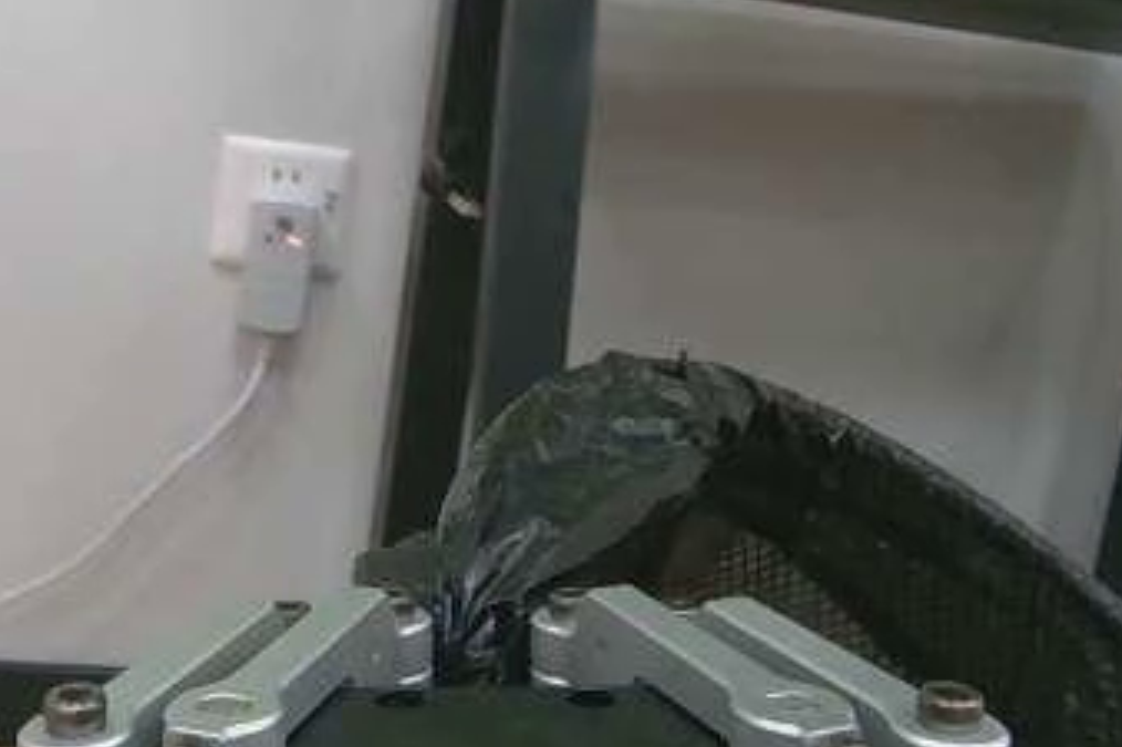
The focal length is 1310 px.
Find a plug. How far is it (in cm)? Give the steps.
Location: (280, 230)
Endpoints: (268, 334), (287, 203)
Span in the image = √((287 − 268)² + (334 − 203)²) = 132 px
Real span ≈ 8.6 cm
Depth = focal length × real span ÷ span in the image = 1310 × 8.6 ÷ 132 = 85.3 cm
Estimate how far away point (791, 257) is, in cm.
92.9
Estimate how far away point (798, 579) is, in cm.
29.0
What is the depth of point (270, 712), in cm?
15.2
